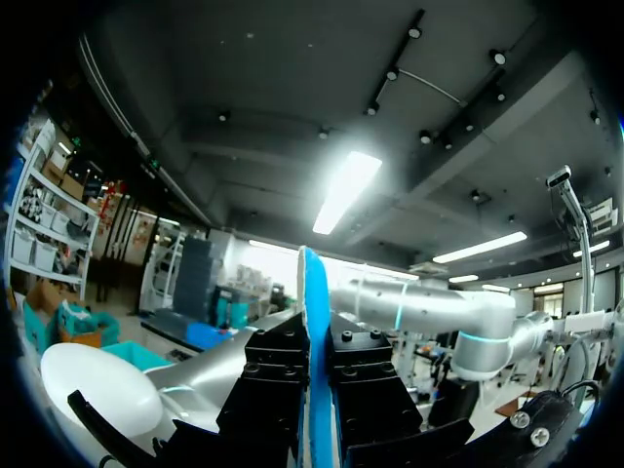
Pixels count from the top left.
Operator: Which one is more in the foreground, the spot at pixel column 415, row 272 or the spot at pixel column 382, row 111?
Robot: The spot at pixel column 382, row 111
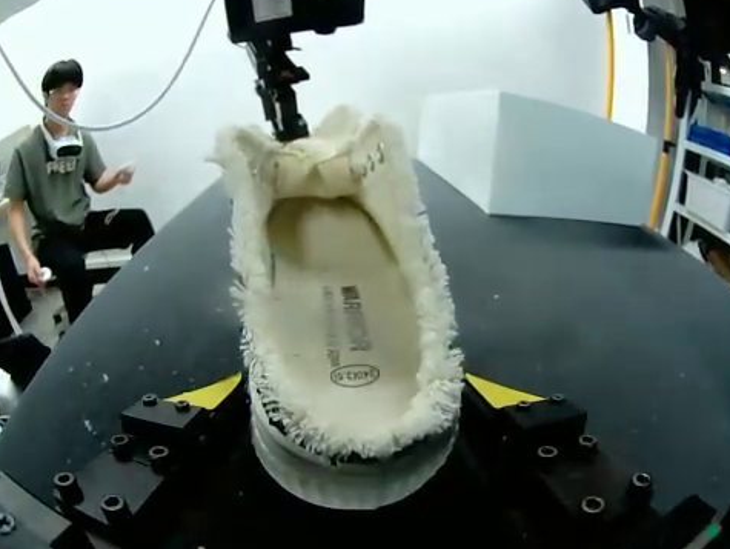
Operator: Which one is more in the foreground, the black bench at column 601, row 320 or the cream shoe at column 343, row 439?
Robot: The cream shoe
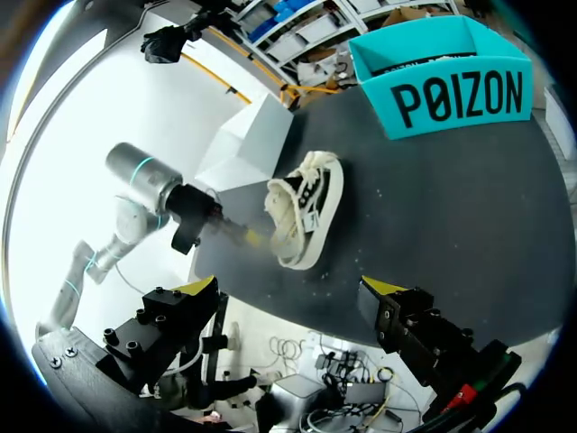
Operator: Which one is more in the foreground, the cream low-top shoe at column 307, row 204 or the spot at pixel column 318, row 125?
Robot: The cream low-top shoe at column 307, row 204
